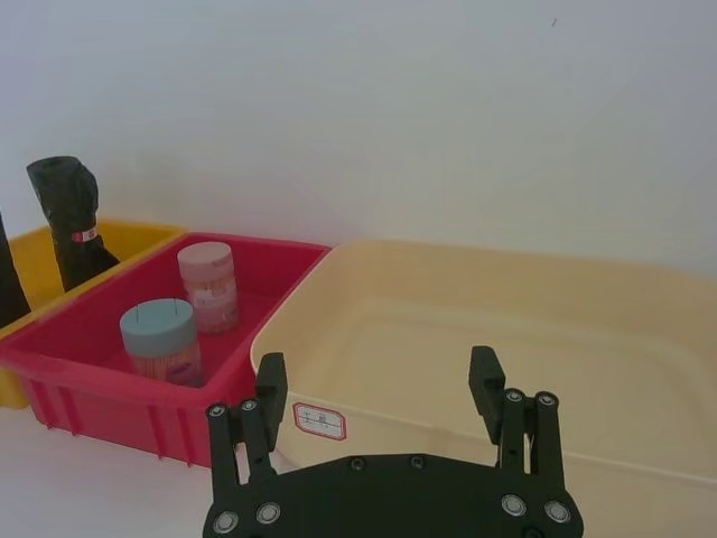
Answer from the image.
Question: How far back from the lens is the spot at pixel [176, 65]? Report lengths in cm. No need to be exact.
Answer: 45 cm

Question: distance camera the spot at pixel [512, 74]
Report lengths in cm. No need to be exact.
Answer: 37 cm

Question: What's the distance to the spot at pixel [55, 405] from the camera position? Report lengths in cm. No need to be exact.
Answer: 31 cm

